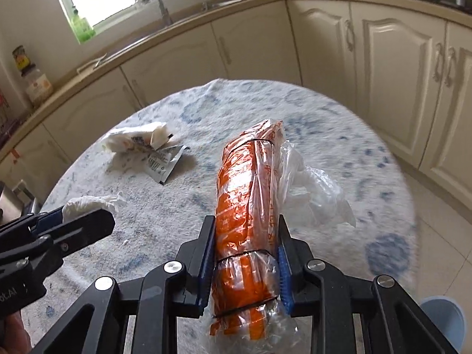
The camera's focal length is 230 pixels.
Prompt: Give your best guess for how wide the orange plastic-wrapped roll @ [246, 279] is.
Response: 2.9 cm

